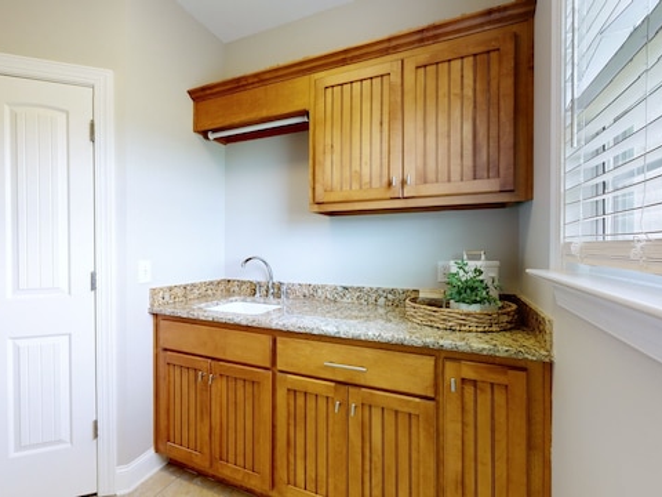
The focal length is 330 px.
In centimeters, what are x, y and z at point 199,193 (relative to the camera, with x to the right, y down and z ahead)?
(-85, -35, 202)

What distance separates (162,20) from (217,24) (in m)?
0.40

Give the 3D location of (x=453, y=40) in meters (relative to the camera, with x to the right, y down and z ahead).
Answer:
(0.50, -0.87, 1.43)

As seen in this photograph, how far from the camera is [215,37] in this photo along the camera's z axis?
2.14 meters

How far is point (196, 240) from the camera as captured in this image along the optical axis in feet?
6.56

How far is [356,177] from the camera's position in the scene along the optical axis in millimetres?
1600

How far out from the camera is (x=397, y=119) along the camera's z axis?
1.51 meters

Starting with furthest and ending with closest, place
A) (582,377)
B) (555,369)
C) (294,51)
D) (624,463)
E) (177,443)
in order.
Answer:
(294,51)
(177,443)
(555,369)
(582,377)
(624,463)

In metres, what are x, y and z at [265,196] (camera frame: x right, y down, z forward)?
(-0.44, -0.34, 2.13)

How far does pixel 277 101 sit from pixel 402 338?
133 centimetres

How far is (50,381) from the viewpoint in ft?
4.71

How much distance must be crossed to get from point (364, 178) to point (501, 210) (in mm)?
689

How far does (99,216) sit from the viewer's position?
1.49 meters

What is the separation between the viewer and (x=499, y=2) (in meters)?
1.66

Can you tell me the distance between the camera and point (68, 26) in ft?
4.76

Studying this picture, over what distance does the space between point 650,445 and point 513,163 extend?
102 centimetres

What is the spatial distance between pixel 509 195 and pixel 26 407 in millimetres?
2315

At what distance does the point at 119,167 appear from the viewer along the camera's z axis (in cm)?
154

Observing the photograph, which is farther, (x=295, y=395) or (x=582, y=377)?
(x=295, y=395)

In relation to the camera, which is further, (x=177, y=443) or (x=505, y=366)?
(x=177, y=443)

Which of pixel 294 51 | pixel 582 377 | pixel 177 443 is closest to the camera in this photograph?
pixel 582 377

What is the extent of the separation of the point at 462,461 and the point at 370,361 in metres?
0.44

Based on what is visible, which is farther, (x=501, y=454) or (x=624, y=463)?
(x=501, y=454)
